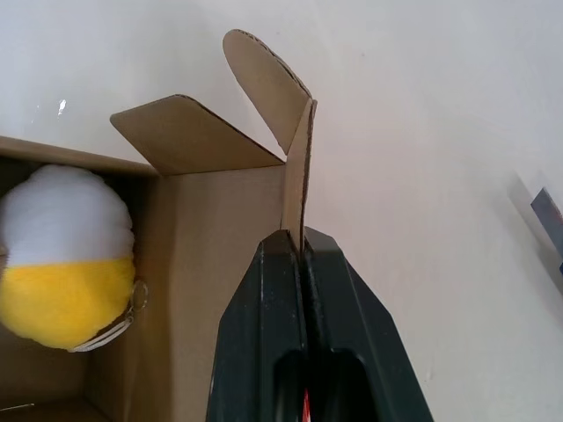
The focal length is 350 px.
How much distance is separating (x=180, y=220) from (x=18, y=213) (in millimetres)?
65

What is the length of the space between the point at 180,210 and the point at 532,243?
16.0cm

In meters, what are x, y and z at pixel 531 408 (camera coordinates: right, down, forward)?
(0.107, 0.083, 0.143)

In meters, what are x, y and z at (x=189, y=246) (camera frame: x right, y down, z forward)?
(-0.038, 0.016, 0.152)

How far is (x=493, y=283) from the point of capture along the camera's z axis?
156mm

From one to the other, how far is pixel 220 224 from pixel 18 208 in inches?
3.29

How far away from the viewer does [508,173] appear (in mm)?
162

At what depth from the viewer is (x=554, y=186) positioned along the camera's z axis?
155 millimetres

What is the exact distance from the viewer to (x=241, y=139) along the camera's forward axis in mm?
127

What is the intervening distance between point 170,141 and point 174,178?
0.089 ft

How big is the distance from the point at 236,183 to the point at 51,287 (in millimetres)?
85

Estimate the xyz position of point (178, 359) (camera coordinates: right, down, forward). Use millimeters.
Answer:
(-41, 62, 143)

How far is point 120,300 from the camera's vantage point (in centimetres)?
15.5

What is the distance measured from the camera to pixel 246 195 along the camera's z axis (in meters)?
0.137

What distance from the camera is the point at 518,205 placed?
15.9cm

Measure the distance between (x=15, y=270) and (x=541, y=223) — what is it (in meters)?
0.224

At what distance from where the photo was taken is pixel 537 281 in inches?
5.97

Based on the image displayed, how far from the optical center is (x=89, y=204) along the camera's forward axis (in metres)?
0.149
